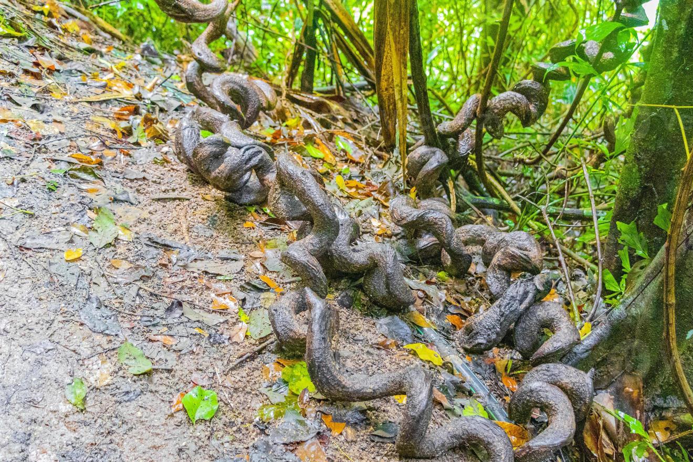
Identify whichever of the brown dry leaf at (315, 460) and the thin branch at (597, 242) lies farther from the camera. -> The thin branch
Estimate the true distance between the thin branch at (597, 242) and the brown dry leaf at (315, 460). I need it in centimeters. No need to be exact. Say it as you would aloud. -> Ninety-seven centimetres
What's the minimum gripper opening that fits around the thin branch at (597, 242)? I need it in centimeters. No need to be exact. Say it as you would aloud. -> One centimetre
Let me know the length of the thin branch at (597, 242). I need it in centimeters. No need to be exact. Say it as you would aloud. -> Forty-three centimetres
